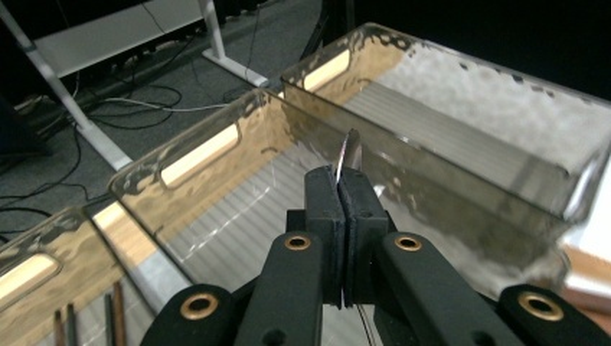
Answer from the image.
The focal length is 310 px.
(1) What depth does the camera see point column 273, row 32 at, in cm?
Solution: About 198.5 cm.
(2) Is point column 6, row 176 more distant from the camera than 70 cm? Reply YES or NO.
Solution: YES.
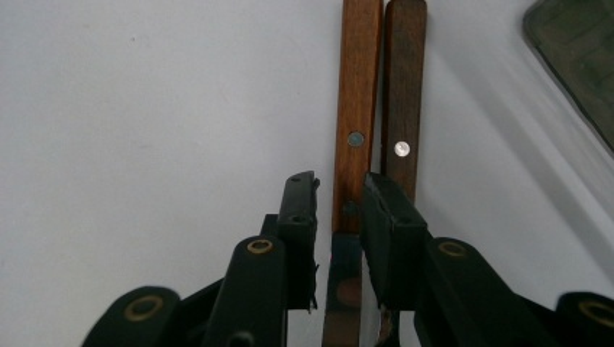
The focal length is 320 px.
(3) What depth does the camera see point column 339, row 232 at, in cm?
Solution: About 9.8 cm.
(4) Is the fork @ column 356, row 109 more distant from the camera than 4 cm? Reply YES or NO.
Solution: YES.
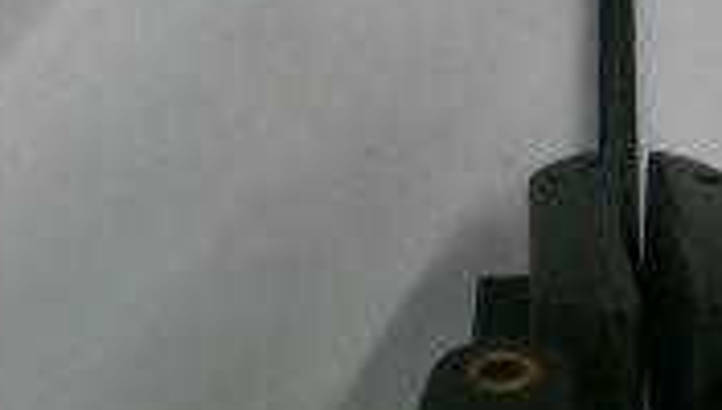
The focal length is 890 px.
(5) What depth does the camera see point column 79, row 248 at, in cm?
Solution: About 12.4 cm.
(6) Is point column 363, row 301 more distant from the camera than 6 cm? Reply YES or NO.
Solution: YES.
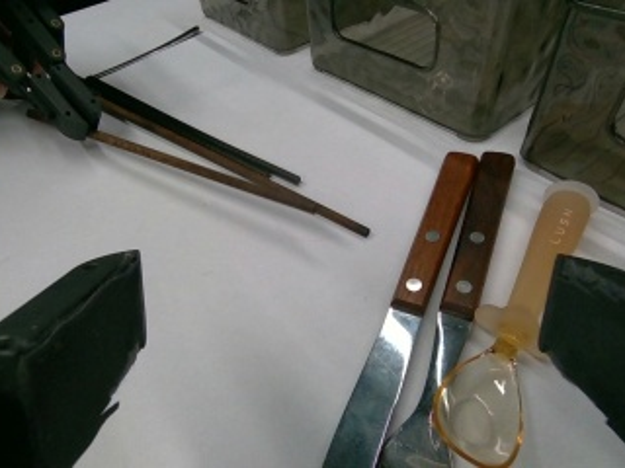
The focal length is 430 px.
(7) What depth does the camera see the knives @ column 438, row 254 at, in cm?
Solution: About 17.5 cm.
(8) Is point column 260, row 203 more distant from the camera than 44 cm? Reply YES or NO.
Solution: NO.
